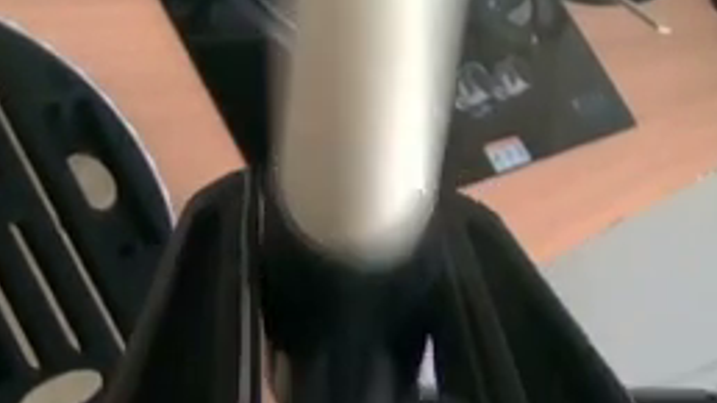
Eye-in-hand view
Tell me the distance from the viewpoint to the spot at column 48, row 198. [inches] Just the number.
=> 10.1
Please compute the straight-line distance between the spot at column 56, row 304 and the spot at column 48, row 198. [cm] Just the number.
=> 3.4
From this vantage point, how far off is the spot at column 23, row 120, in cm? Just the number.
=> 26.2
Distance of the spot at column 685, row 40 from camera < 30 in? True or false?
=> false
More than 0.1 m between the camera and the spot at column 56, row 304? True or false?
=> true
